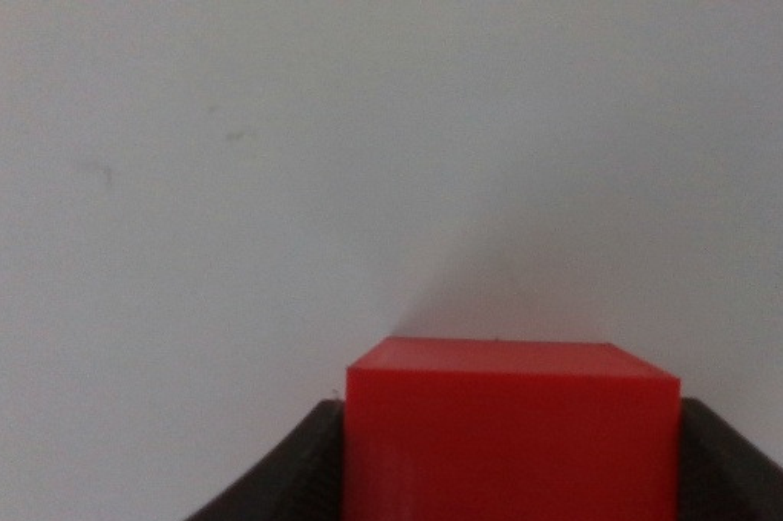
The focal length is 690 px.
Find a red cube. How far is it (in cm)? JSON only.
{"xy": [512, 437], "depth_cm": 10.2}
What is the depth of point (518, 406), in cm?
10.3
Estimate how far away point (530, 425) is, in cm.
10.3
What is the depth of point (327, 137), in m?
0.15
